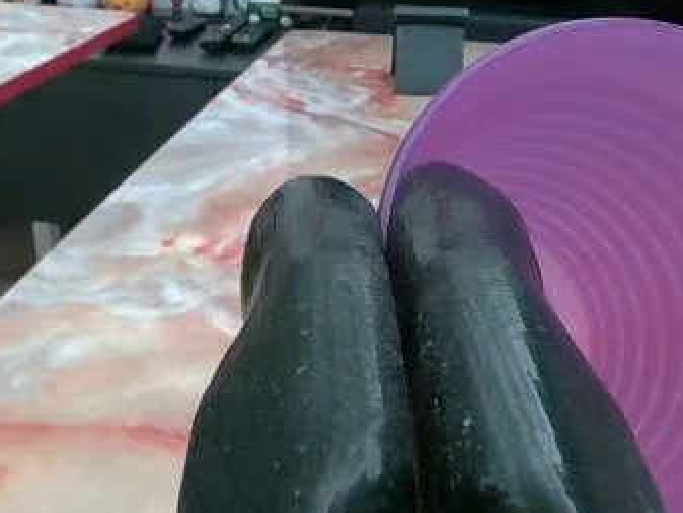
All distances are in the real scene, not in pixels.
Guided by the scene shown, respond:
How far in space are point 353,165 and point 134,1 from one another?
4.036 feet

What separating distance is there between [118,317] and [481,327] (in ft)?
1.266

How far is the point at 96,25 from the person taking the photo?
3.261 ft

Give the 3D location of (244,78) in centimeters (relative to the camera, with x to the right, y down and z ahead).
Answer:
(-10.0, -18.2, 81.6)

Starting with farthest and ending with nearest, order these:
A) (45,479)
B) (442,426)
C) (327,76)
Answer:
(327,76) > (45,479) > (442,426)

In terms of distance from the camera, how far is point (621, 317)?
14.8 centimetres

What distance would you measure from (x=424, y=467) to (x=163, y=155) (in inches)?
23.03

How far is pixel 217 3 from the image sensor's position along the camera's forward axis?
168.1cm

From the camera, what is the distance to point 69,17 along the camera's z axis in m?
1.018

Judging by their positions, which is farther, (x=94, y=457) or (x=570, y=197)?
(x=94, y=457)

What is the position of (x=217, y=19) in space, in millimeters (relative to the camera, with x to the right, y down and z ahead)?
(-258, -492, 1650)

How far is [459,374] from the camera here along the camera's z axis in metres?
0.066

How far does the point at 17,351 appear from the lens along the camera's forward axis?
1.321ft

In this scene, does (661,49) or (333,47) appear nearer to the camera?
(661,49)

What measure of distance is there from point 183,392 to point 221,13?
1437mm

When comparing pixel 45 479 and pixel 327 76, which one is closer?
pixel 45 479

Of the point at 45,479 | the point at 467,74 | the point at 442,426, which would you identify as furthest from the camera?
the point at 45,479

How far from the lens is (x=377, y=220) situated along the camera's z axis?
0.093 m

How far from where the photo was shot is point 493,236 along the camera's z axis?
0.079 m

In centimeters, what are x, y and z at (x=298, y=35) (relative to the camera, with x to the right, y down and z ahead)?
(-5.3, -27.1, 98.0)

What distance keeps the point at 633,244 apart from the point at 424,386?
0.088m

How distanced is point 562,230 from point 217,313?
30.8 centimetres

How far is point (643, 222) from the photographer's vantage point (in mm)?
140
